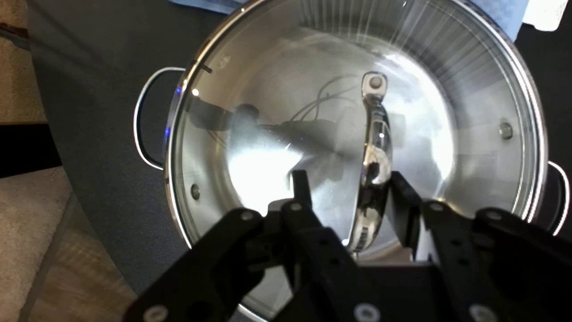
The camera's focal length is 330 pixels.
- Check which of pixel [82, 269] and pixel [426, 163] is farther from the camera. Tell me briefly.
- That's pixel [82, 269].
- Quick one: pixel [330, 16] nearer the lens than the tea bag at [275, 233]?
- This photo doesn't show any tea bag.
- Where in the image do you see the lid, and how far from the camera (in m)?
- [333, 138], 0.32 m
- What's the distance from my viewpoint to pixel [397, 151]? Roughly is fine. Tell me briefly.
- It's 0.32 m away.
